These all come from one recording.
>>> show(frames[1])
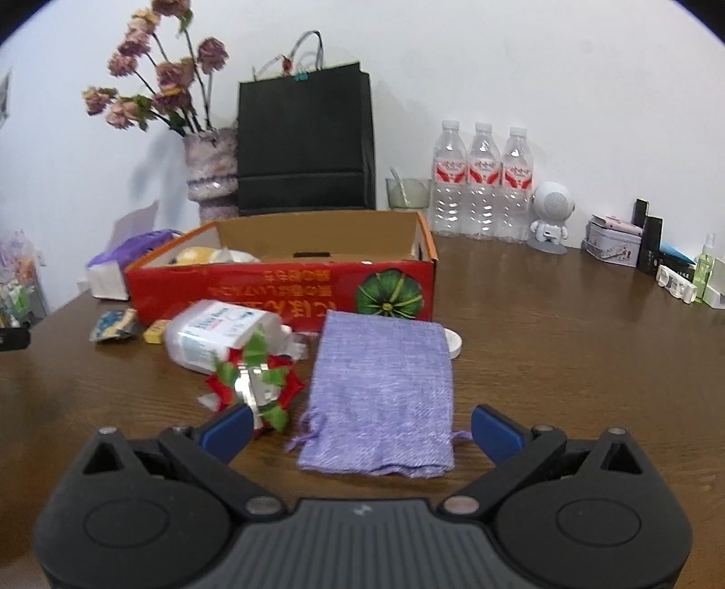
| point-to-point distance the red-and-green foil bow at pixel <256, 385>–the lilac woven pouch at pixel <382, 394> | 8.0 centimeters |
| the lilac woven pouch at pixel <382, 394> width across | 9.2 centimeters |
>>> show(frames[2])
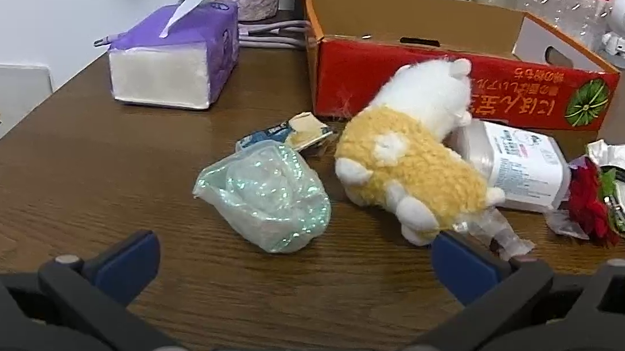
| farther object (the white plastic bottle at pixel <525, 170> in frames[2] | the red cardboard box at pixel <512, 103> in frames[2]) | the red cardboard box |
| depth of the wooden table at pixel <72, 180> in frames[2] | 29.9 centimeters |
